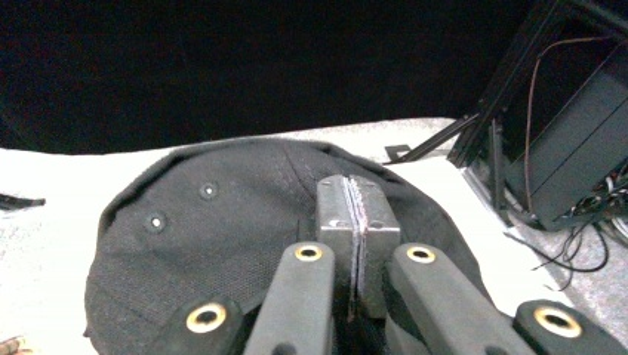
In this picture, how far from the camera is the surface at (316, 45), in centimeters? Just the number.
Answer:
102.4
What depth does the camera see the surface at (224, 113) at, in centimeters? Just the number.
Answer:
114.4
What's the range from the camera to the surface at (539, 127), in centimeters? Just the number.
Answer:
118.6
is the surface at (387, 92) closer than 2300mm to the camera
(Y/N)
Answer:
Y
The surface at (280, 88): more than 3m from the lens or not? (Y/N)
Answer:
N
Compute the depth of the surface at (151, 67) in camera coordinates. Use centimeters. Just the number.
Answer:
95.4
